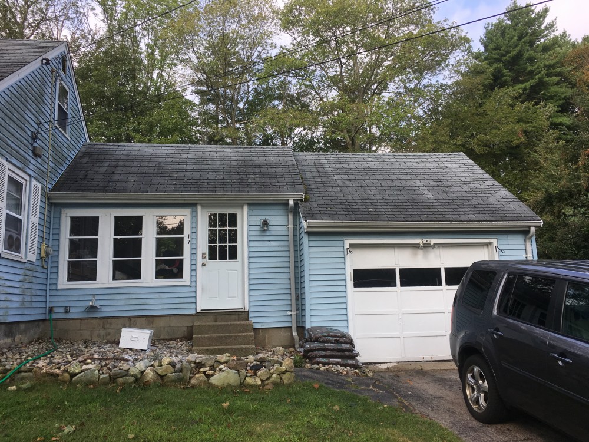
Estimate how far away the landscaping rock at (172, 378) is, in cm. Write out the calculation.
Opposite edges: (162, 379), (183, 377)
Actual span ≈ 23.8 cm
Span in pixels = √((183 − 162)² + (379 − 377)²) = 21 px
Focal length ≈ 450 px
Distance = focal length × actual span ÷ span in pixels = 450 × 23.8 ÷ 21 = 510.0 cm
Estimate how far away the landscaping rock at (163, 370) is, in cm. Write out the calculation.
Opposite edges: (156, 372), (173, 368)
Actual span ≈ 20.7 cm
Span in pixels = √((173 − 156)² + (372 − 368)²) = 17 px
Distance = focal length × actual span ÷ span in pixels = 450 × 20.7 ÷ 17 = 547.9 cm
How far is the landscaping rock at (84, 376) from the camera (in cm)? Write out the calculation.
Opposite edges: (72, 378), (99, 376)
Actual span ≈ 29.8 cm
Span in pixels = √((99 − 72)² + (378 − 376)²) = 27 px
Distance = focal length × actual span ÷ span in pixels = 450 × 29.8 ÷ 27 = 496.7 cm
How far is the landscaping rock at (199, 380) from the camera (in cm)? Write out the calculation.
Opposite edges: (188, 384), (207, 379)
Actual span ≈ 22.4 cm
Span in pixels = √((207 − 188)² + (384 − 379)²) = 20 px
Distance = focal length × actual span ÷ span in pixels = 450 × 22.4 ÷ 20 = 504.0 cm
